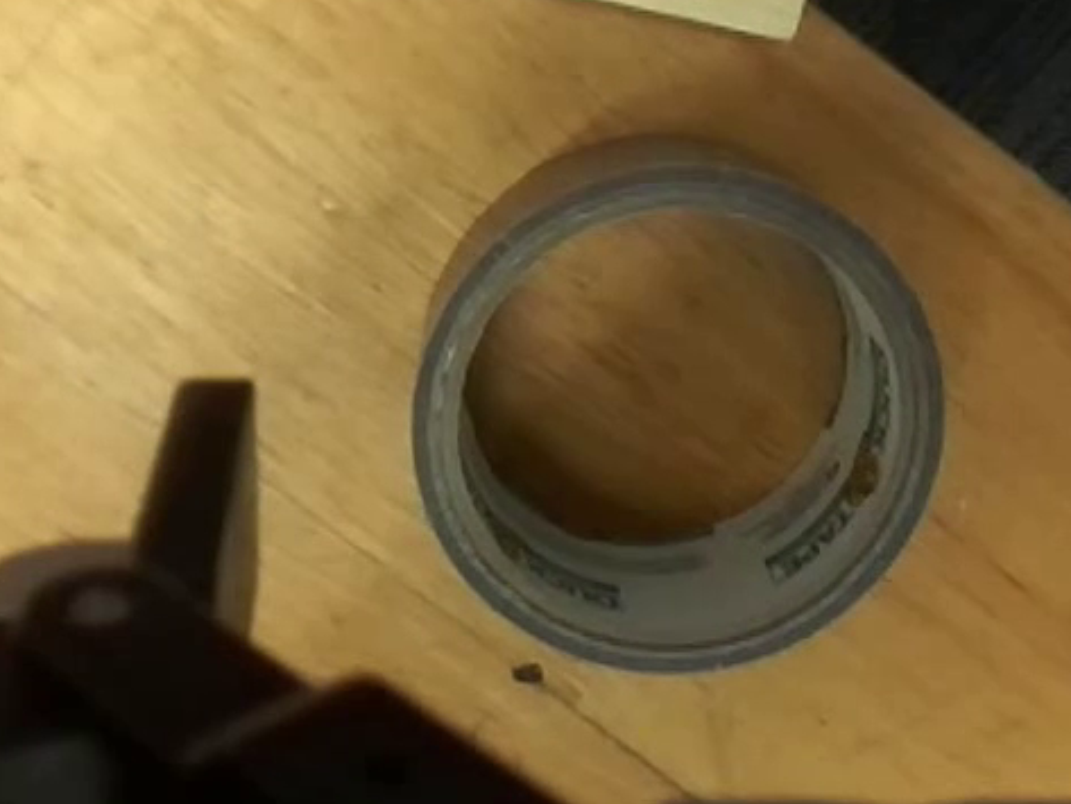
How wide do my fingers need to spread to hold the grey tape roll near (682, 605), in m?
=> Roughly 0.09 m.
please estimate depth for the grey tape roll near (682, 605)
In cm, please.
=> Roughly 31 cm.
